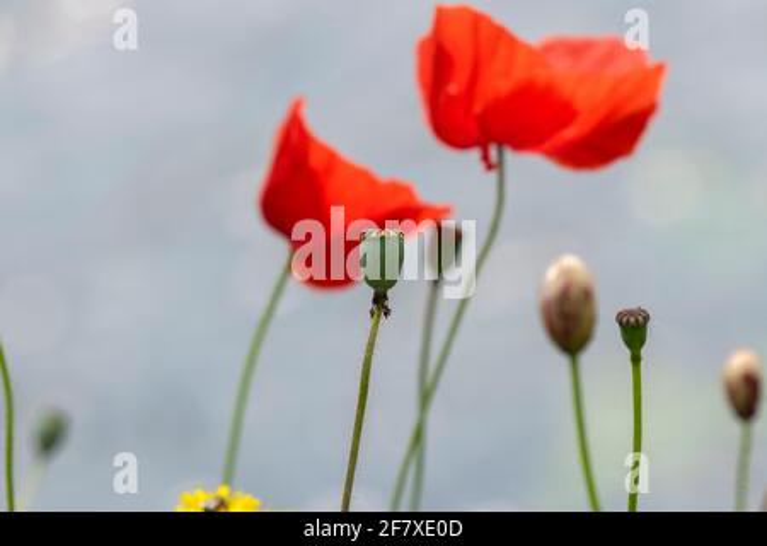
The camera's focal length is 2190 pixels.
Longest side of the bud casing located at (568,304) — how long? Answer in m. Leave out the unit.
0.021
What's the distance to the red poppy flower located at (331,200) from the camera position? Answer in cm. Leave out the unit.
54.2
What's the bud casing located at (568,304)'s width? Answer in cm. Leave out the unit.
1.2
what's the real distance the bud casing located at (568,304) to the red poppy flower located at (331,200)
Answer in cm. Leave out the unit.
9.7
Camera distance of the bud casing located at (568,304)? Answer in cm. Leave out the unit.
46.4
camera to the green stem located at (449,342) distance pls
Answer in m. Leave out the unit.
0.502
